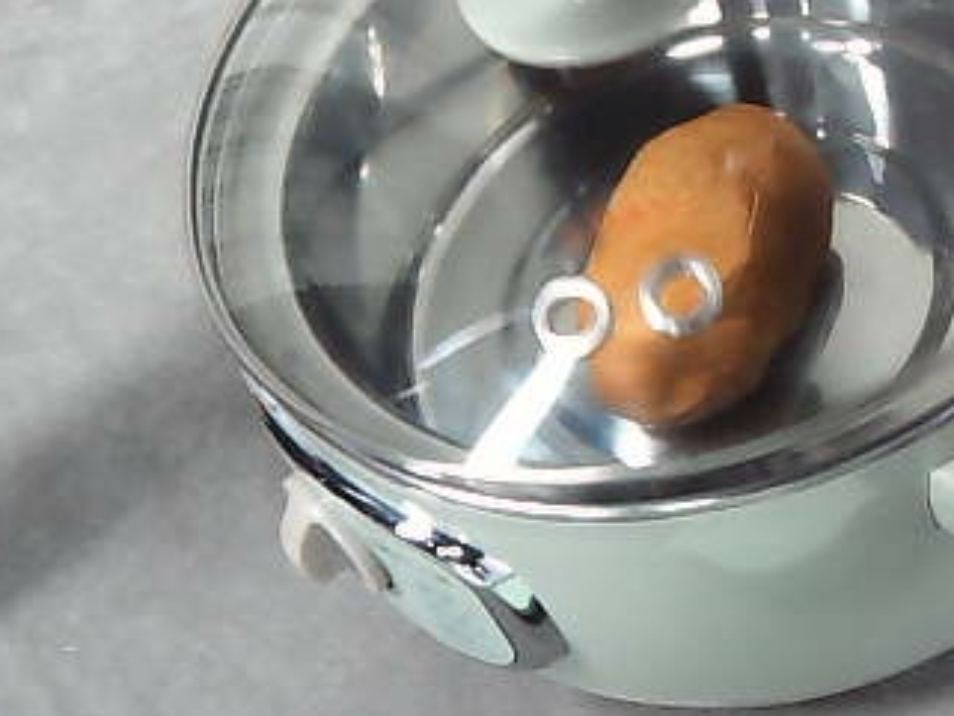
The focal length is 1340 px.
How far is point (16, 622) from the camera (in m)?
0.479
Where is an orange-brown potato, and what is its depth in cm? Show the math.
Position in the image: (732, 185)
Edge pixels: (649, 422), (763, 109)
Size in the image = sqrt((763 - 649)**2 + (422 - 109)**2) = 333 px
Physical size ~ 8.8 cm
Distance = focal length * physical size / size in the image = 1340 * 8.8 / 333 = 35.4 cm
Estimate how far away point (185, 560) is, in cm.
47.0
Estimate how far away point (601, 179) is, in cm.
43.4
